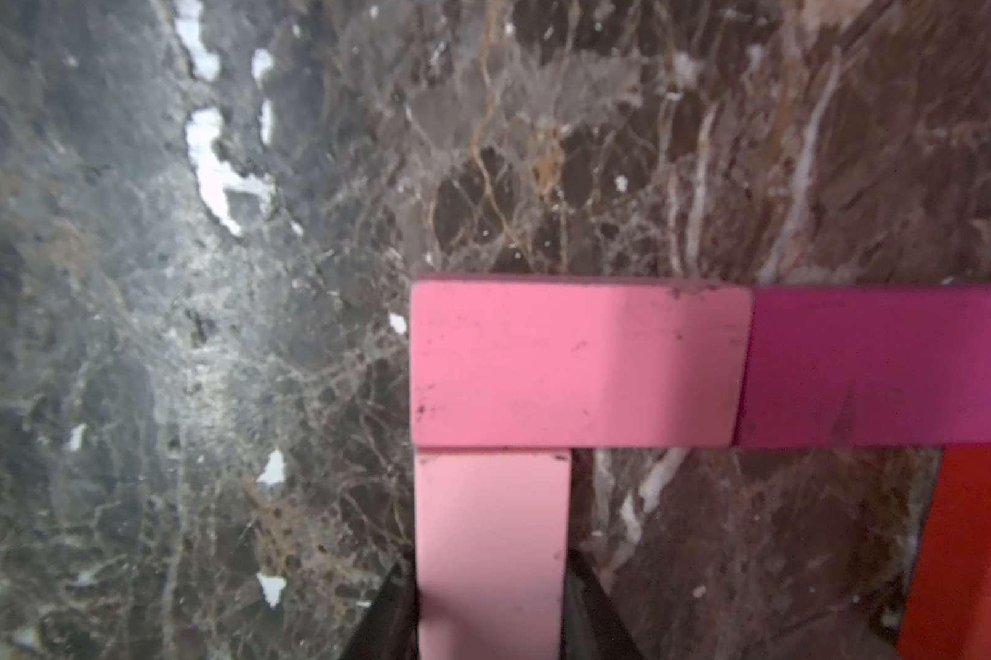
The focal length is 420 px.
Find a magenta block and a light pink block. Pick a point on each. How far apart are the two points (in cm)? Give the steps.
Magenta block: at (898, 368), depth ≈ 7.7 cm
Light pink block: at (492, 549), depth ≈ 8.1 cm
Offset across the image ≈ 8.3 cm
Depth offset = 8.1 - 7.7 = 0.4 cm
Total distance = √(offset across the image² + depth offset²) = √(8.3² + 0.4²) = 8.3 cm
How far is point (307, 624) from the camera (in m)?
0.099
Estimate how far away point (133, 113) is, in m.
0.075
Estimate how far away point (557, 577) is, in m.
0.083
